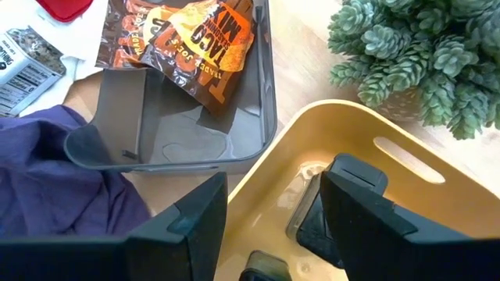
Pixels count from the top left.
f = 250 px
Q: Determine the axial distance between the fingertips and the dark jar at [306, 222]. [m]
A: 0.017 metres.
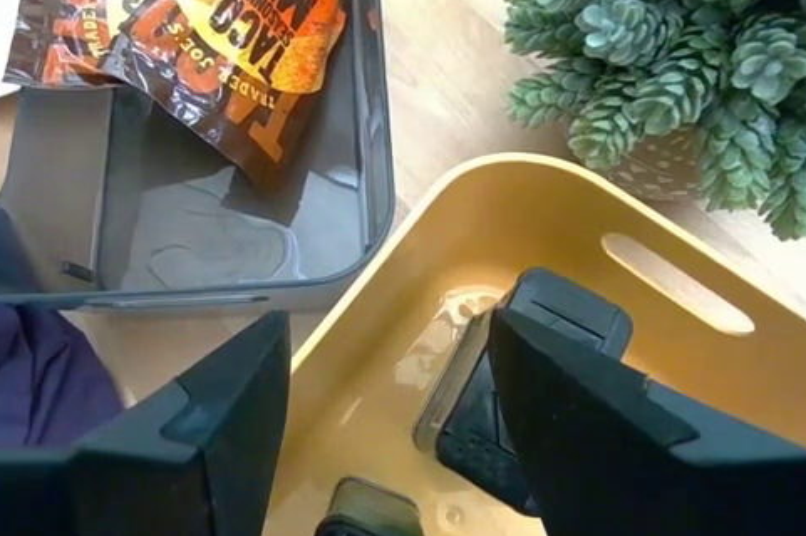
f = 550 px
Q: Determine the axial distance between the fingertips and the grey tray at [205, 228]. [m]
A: 0.138 metres.
